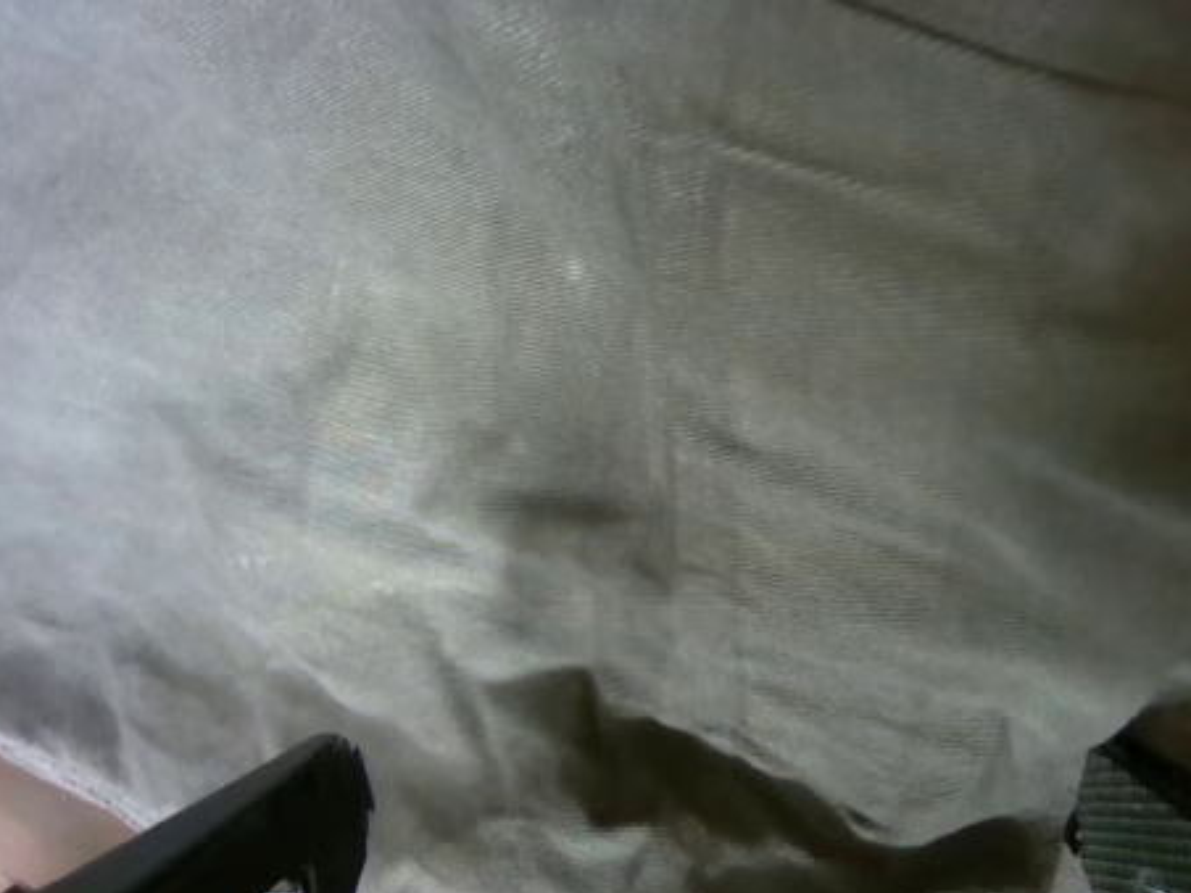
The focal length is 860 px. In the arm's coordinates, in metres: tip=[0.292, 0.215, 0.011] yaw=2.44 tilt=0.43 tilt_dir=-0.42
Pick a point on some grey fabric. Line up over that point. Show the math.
Grey fabric: at (696, 409)
Spot straight below the gripper: (779, 677)
Gap right in the image ≈ -0.011 m
Gap up in the image ≈ 0.035 m
Image right, in the arm's axes = (cos(yaw), sin(yaw)) = (cos(2.44), sin(2.44)) = (-0.764, 0.645)
Image up, in the arm's axes = (-sin(yaw), cos(yaw)) = (-0.645, -0.764)
Move = gap right · image right + gap up · image up = -0.011 · (-0.764, 0.645) + 0.035 · (-0.645, -0.764) = (-0.014, -0.034) m
Target = tip + move = (0.292, 0.215) + (-0.014, -0.034) = (0.278, 0.181) m
Length of the move = √((-0.014)² + (-0.034)²) = 0.037 m
Lined up to begin with (within 0.02 m)? 0.037 ≥ 0.02, so no
